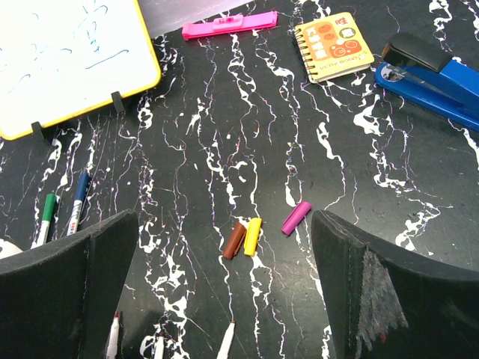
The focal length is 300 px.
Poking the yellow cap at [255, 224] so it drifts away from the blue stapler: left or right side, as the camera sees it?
Right.
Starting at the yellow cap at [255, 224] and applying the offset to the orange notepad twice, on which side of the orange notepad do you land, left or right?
Right.
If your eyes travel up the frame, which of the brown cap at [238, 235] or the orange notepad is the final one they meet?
The orange notepad.
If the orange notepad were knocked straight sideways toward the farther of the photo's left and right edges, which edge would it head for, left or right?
Left.
